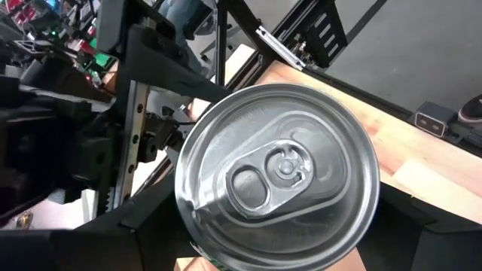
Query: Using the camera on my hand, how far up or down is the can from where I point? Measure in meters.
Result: up: 0.018 m
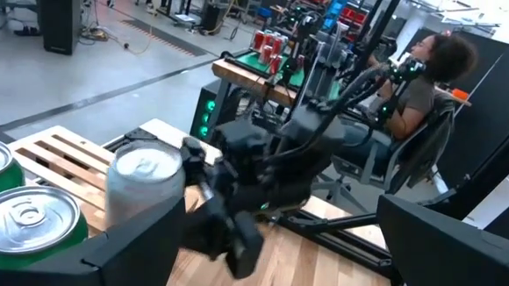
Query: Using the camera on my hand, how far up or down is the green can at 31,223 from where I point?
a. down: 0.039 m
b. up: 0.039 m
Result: a
